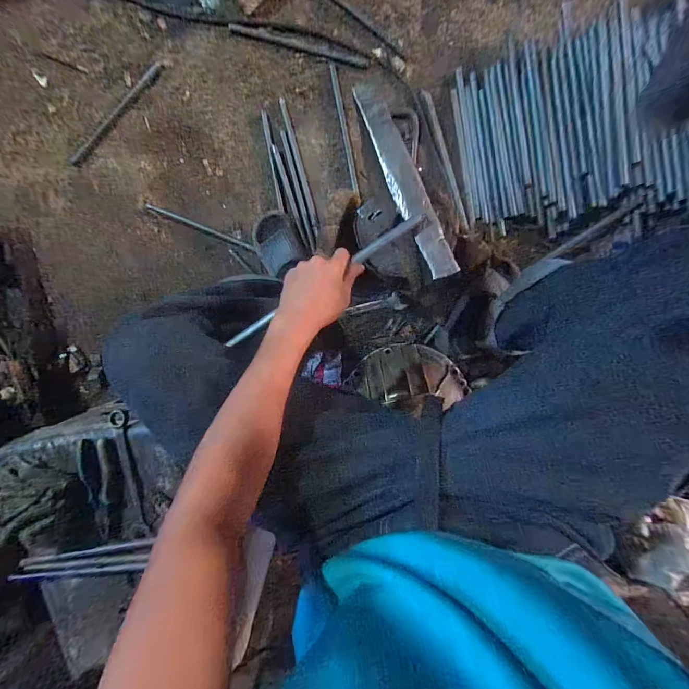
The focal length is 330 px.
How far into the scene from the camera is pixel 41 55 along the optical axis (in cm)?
83.3

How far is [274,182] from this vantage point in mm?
820

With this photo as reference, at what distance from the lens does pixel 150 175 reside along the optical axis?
853 millimetres

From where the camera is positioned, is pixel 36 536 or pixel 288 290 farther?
pixel 36 536

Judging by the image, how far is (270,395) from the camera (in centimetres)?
37.7

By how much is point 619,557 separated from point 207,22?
4.986ft

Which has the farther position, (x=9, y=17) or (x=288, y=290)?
(x=9, y=17)

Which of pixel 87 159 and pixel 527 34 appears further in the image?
pixel 87 159

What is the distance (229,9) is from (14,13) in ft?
1.769

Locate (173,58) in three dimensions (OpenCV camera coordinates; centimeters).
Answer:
(-41.8, -69.8, 81.4)

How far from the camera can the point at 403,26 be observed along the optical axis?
0.774 meters

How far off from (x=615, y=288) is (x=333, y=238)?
551 millimetres

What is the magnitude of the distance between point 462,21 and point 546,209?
0.480 metres

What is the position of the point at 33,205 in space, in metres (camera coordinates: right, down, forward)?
(-0.800, -0.357, 0.857)

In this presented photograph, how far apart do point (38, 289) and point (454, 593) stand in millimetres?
1150

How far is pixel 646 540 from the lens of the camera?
67.5 centimetres

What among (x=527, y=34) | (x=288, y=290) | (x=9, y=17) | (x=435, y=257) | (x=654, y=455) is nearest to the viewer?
(x=288, y=290)

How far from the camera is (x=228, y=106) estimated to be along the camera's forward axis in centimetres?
81.6

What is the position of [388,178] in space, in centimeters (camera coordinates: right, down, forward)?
(6.4, -24.2, 48.6)

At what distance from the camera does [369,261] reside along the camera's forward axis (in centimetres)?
68.3

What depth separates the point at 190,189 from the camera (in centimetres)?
85.0

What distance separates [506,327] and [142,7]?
3.671 feet

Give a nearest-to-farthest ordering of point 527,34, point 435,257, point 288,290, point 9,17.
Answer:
point 288,290 < point 435,257 < point 527,34 < point 9,17
